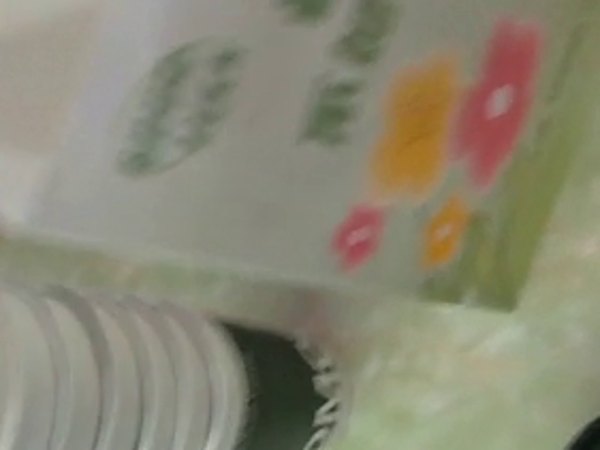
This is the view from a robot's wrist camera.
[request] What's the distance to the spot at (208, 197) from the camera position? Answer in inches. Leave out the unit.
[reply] 8
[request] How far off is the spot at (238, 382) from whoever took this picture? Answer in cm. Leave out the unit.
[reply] 36
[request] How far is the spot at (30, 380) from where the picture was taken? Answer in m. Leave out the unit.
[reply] 0.28
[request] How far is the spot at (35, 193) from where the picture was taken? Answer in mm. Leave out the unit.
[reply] 169
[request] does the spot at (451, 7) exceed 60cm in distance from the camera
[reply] no
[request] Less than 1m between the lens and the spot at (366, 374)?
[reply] yes
